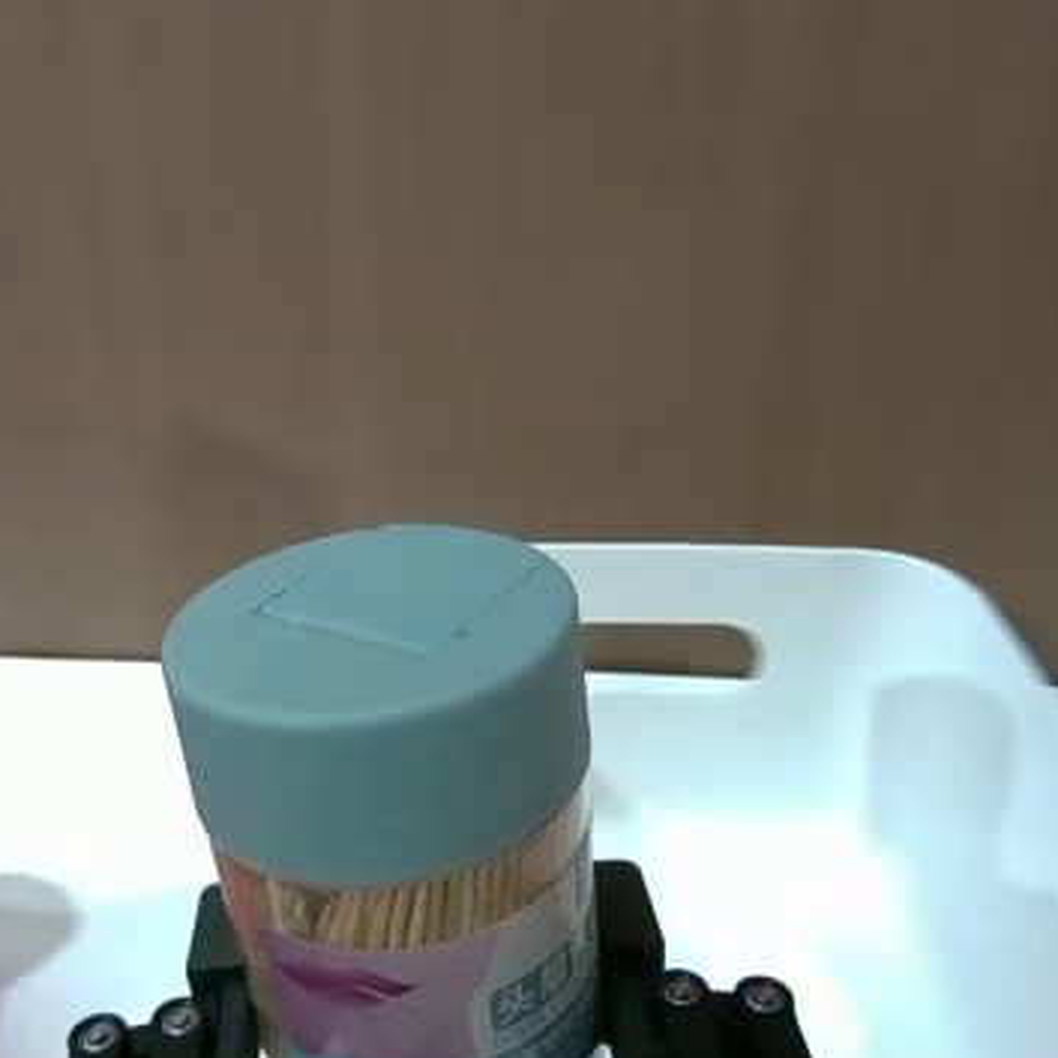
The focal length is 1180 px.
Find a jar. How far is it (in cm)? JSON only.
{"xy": [379, 696], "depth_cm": 10.7}
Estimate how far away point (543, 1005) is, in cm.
12.5
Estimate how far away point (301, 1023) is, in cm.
12.7
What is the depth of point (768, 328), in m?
0.42
